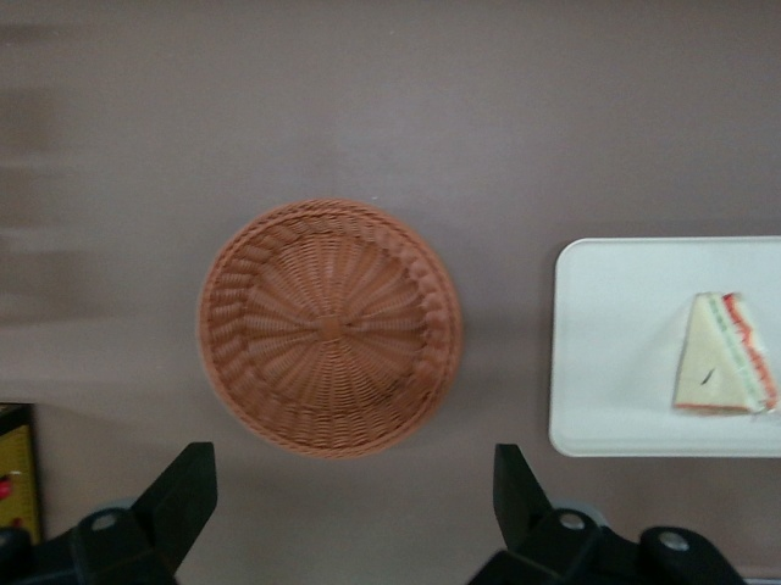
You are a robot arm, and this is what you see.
lateral move to align with the basket at 330,327 (inches; use signs: + is left) ... 2.4
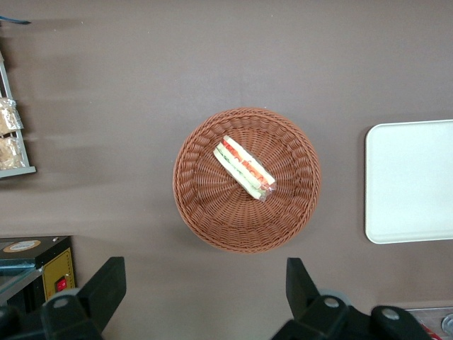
lateral move to align with the basket at 198,205 (inches; use signs: + is left) ... 1.9
